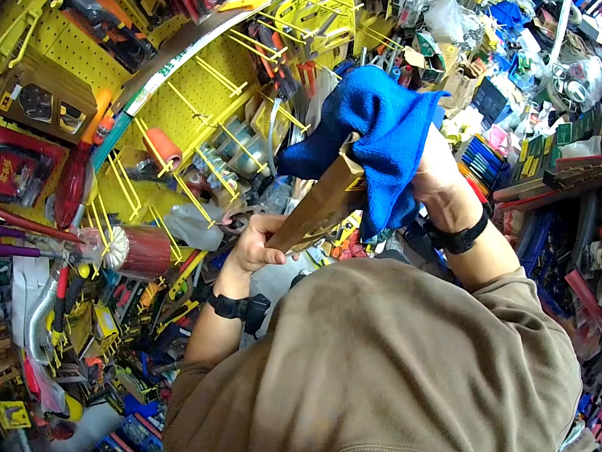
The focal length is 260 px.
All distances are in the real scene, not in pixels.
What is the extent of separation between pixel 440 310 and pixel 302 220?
0.612ft

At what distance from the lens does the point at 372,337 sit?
245mm

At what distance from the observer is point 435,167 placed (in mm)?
206

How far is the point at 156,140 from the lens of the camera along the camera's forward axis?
17.91 inches

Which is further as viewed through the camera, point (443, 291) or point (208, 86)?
point (208, 86)

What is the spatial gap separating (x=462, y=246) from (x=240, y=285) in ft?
1.109

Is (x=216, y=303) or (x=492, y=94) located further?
(x=492, y=94)

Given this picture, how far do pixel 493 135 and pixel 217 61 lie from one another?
176.1 cm

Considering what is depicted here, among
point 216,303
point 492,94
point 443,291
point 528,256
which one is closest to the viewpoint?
point 443,291

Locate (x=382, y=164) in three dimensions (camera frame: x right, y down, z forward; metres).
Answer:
(0.064, -0.049, 0.194)

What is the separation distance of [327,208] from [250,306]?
0.806 feet

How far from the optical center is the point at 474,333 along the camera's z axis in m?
0.182

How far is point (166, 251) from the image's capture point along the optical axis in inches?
22.22

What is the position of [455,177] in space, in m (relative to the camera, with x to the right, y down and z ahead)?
(0.154, -0.049, 0.223)

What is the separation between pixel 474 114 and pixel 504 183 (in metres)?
0.705

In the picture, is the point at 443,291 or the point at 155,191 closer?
the point at 443,291

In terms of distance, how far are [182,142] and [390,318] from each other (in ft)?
2.795

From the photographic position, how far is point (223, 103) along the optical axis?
2.617ft

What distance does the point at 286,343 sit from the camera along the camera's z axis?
287 mm

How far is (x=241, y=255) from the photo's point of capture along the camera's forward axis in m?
0.371

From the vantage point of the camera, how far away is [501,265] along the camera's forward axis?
28.4 cm

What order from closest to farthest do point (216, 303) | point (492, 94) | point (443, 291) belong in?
point (443, 291) → point (216, 303) → point (492, 94)

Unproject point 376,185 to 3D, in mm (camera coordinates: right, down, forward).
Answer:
(62, -34, 208)
